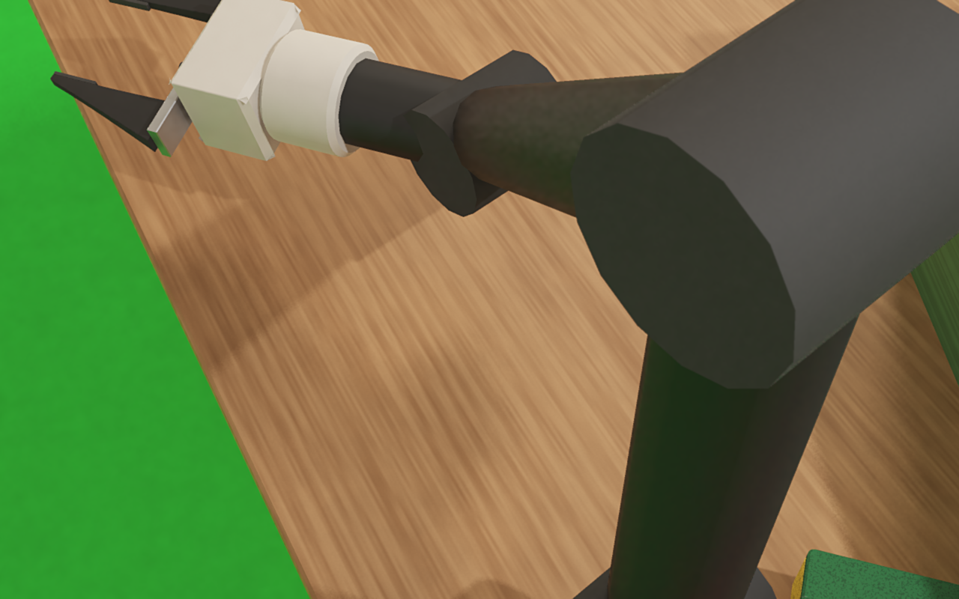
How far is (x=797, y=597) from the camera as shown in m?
0.514

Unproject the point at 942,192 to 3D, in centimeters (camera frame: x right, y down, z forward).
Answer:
(8.3, -1.9, 21.2)

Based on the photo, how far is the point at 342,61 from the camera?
1.871 ft

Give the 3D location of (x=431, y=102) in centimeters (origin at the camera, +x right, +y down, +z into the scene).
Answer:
(-2.3, -9.2, 55.2)

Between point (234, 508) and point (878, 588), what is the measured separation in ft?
3.573

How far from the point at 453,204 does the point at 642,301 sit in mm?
341

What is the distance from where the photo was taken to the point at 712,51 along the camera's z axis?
753mm

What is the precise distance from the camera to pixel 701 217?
20.5 centimetres

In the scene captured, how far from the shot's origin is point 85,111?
2.408 ft

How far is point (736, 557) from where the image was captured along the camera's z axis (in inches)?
12.80

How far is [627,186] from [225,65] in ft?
1.332

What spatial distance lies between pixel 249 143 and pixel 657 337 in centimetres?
40.5

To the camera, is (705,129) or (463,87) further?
(463,87)

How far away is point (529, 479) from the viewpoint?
0.577 m

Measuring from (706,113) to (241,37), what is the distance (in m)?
0.430

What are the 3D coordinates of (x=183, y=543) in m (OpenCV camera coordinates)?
(-0.362, 0.299, 1.446)

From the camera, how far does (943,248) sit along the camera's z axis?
60.3cm

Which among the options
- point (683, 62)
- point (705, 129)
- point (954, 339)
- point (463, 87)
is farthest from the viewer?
point (683, 62)

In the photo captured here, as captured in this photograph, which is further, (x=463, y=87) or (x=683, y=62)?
(x=683, y=62)

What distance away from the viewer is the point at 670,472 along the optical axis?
29.6 cm

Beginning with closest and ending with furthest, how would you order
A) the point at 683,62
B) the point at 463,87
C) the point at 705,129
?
the point at 705,129 → the point at 463,87 → the point at 683,62

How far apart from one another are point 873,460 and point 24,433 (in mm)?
1247

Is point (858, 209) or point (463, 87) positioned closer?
point (858, 209)
